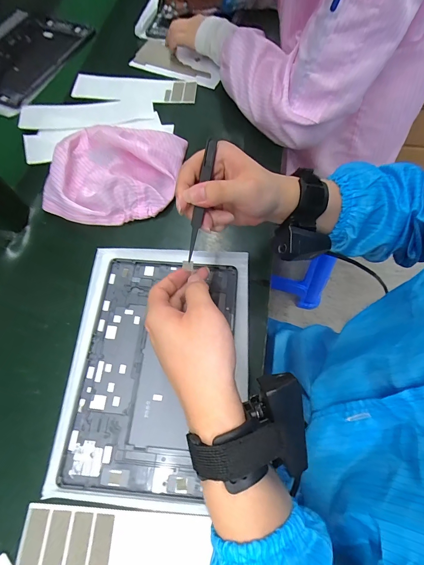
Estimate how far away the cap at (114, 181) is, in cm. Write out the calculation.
Opposite edges: (46, 177), (177, 177)
True size across the line of sight ~ 19.2 cm
Apparent size = 177 - 46 = 131 px
Focal length ~ 300 px
Depth = focal length * true size / apparent size = 300 * 19.2 / 131 = 44.0 cm
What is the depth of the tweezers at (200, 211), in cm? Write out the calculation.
Opposite edges: (213, 140), (188, 262)
True size across the line of sight ~ 11.6 cm
Apparent size = sqrt((213 - 188)**2 + (262 - 140)**2) = 125 px
Depth = focal length * true size / apparent size = 300 * 11.6 / 125 = 27.8 cm
